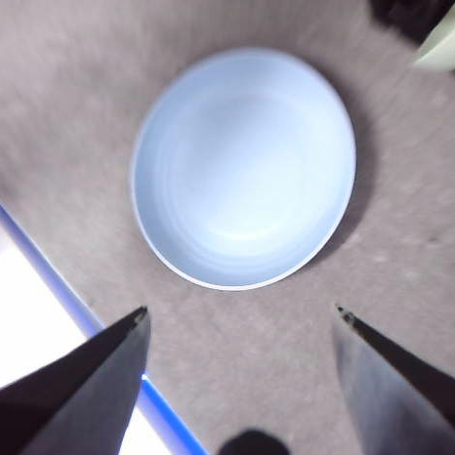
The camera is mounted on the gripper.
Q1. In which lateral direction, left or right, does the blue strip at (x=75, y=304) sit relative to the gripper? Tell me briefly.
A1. Left.

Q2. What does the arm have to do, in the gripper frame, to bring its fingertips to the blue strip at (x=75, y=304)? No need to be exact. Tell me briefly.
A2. Shift 170 mm left, 152 mm down and 268 mm forward.

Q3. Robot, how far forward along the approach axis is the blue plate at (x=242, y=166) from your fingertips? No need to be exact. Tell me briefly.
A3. Approx. 263 mm.

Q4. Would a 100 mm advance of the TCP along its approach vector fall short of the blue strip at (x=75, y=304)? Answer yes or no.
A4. Yes.

